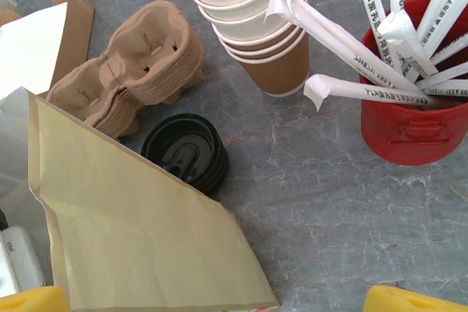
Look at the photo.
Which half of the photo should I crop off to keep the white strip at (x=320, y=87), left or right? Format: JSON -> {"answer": "left"}
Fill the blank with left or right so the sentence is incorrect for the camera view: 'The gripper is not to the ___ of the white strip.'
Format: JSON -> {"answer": "left"}
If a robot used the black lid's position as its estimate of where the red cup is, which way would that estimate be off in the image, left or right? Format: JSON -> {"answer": "left"}
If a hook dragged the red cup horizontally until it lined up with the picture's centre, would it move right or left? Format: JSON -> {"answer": "left"}
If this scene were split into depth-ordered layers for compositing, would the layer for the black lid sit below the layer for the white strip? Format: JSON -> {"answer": "yes"}
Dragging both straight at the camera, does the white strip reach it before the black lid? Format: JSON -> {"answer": "yes"}
